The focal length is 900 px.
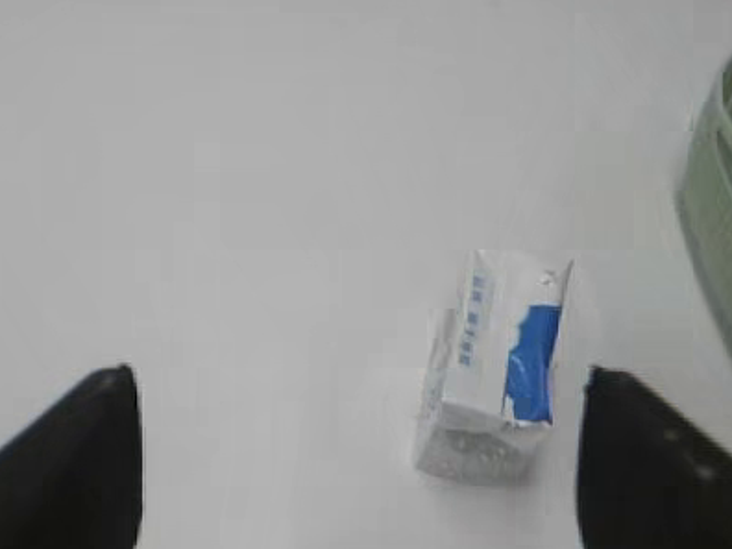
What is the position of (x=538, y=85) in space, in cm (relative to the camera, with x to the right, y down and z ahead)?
(9.6, -10.5, 50.1)

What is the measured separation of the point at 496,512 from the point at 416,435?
46 millimetres

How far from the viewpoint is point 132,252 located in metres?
0.45

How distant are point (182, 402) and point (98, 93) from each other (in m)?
0.18

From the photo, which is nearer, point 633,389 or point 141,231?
point 633,389

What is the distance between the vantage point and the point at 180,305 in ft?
1.44

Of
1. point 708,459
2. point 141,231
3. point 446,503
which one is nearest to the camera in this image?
point 708,459

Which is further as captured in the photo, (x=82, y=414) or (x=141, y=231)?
(x=141, y=231)

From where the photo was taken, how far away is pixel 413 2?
1.721 feet

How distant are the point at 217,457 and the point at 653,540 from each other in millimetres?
331

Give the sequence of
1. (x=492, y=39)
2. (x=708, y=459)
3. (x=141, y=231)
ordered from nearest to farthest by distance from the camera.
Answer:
(x=708, y=459) < (x=141, y=231) < (x=492, y=39)

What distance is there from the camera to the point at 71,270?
446 mm

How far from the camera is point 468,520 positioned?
402 millimetres

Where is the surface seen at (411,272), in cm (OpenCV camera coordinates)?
(2.2, -0.1, 45.0)

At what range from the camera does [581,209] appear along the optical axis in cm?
46.8

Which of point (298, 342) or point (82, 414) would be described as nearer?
point (82, 414)

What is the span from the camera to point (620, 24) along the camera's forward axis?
1.709 ft

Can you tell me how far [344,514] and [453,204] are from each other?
0.16m

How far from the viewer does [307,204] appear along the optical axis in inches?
18.32

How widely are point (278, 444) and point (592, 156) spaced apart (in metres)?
0.22

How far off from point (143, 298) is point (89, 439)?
34.9 centimetres

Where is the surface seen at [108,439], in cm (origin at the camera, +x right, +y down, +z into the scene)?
(-3.0, 1.9, 10.6)

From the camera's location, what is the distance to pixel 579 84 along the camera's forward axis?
0.50 m
